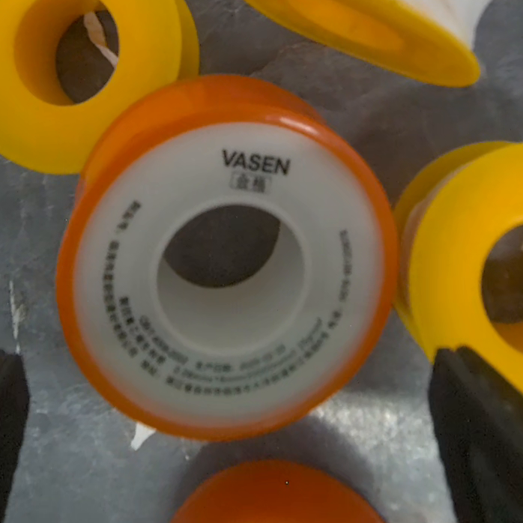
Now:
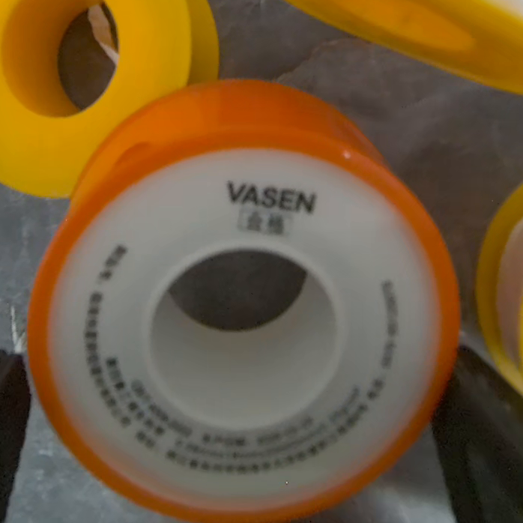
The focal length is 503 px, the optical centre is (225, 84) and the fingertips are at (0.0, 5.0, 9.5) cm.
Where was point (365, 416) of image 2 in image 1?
[326, 342]
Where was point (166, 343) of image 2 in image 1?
[168, 286]
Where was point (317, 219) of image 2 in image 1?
[291, 180]
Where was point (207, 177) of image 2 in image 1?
[207, 145]
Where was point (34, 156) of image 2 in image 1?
[46, 139]
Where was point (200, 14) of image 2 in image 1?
[187, 21]
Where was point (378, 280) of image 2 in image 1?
[337, 230]
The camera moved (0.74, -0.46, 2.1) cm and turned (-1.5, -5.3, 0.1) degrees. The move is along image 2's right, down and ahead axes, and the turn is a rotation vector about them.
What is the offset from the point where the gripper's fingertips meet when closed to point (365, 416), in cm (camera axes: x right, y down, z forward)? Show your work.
Same point in image 1: (326, 342)
Lens distortion: small
Without the rotation = (326, 342) rotated by (1.5, 5.3, -0.1) degrees = (374, 331)
Shift in y = 331 − 416 = -85 px
Pixels from centre = 331 − 84 = 247 px
Depth = (focal length × move down − pixels from centre × move ahead) / shift = (503 × (-0.46) − 247 × 2.1) / (-85) = (-231.38 − 518.7) / (-85) = -750.08 / (-85) = 8.8 cm
Right of the camera ≈ 2.4 cm
Down from the camera ≈ 5.5 cm
From the fingertips = (right, down, depth) − fingertips = (2.4, 5.5, 8.8) − (0.0, 5.0, 9.5) = (2.4, 0.5, -0.7) cm
Is that point where the fingertips would close? maybe
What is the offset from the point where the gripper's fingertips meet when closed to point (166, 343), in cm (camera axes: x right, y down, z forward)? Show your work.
Same point in image 1: (168, 286)
Lens distortion: small
Without the rotation = (168, 286) rotated by (1.5, 5.3, -0.1) degrees = (215, 270)
Shift in y = 270 − 343 = -73 px
Pixels from centre = 270 − 84 = 186 px
Depth = (focal length × move down − pixels from centre × move ahead) / shift = (503 × (-0.46) − 186 × 2.1) / (-73) = (-231.38 − 390.6) / (-73) = -621.98 / (-73) = 8.5 cm
Right of the camera ≈ -1.0 cm
Down from the camera ≈ 4.1 cm
From the fingertips = (right, down, depth) − fingertips = (-1.0, 4.1, 8.5) − (0.0, 5.0, 9.5) = (-1.0, -0.9, -1.0) cm
Is that point where the fingertips would close? maybe
